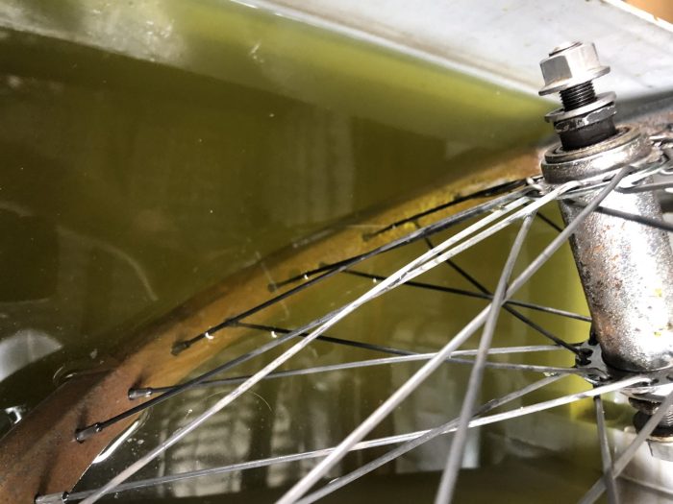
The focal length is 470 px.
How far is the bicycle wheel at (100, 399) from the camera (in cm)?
25.4
